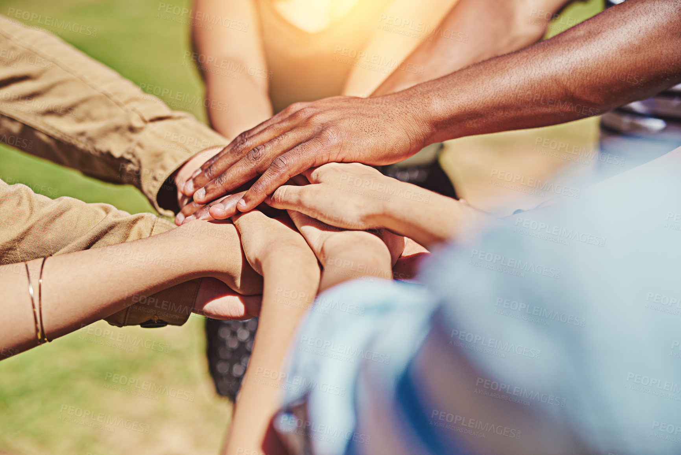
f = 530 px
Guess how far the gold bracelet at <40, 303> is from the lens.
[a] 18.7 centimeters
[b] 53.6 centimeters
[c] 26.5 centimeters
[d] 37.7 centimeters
d
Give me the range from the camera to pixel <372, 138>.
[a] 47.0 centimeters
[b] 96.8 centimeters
a
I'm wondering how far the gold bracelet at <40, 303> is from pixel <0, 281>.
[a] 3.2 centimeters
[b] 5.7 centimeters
a
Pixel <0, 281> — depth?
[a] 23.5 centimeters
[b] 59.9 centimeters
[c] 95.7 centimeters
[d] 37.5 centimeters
d
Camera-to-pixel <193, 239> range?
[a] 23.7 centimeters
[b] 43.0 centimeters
b
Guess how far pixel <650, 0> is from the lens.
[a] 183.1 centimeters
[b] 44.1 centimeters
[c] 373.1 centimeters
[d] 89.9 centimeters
b
